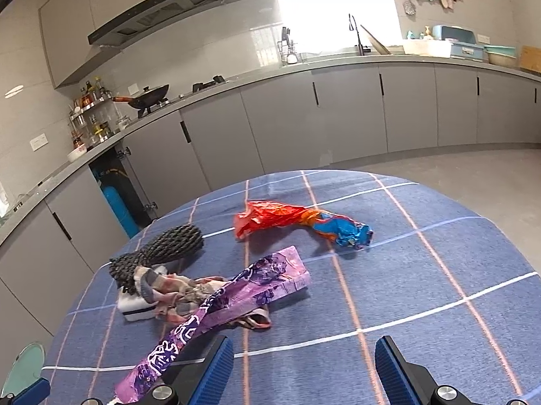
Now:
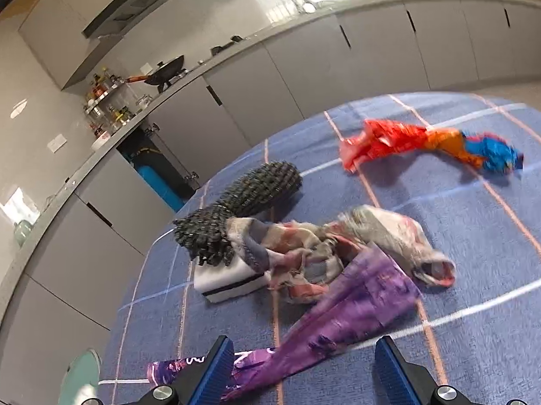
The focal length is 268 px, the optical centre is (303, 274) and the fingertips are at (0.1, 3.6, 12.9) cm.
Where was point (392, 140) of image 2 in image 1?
[262, 220]
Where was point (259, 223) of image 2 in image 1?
[152, 273]
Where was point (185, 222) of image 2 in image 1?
[117, 261]
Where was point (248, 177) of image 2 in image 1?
[164, 235]
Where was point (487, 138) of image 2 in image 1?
[338, 220]
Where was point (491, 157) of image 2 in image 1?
[339, 235]
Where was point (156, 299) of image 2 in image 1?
[93, 312]
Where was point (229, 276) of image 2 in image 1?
[138, 304]
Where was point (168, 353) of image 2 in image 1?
[95, 351]
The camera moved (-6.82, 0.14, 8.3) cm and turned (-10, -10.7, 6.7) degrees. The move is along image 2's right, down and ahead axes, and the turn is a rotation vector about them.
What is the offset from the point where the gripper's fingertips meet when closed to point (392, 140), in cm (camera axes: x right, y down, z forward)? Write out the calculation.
Match in image 1: (262, 220)
Lens distortion: too large to triangulate
Depth by eye ≈ 17.4 cm
Right of the camera ≈ 6.7 cm
Down from the camera ≈ -10.0 cm
From the fingertips = (right, down, depth) - fingertips = (6.7, -10.0, 17.4) - (0.1, 3.6, 12.9) = (6.6, -13.6, 4.5) cm
Would the fingertips close on that exact spot? no
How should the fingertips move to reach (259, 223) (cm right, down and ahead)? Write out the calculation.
Match in image 1: (152, 273)
Lens distortion: too large to triangulate
Depth by eye ≈ 14.2 cm
Right of the camera = (x - centre x) · depth / focal length = (259 - 303) · 14.2 / 268 = -2.3 cm
Down from the camera = (y - centre y) · depth / focal length = (223 - 274) · 14.2 / 268 = -2.7 cm
From the fingertips = (right, down, depth) - fingertips = (-2.3, -2.7, 14.2) - (0.1, 3.6, 12.9) = (-2.4, -6.3, 1.3) cm
Would the fingertips close on that exact spot? no
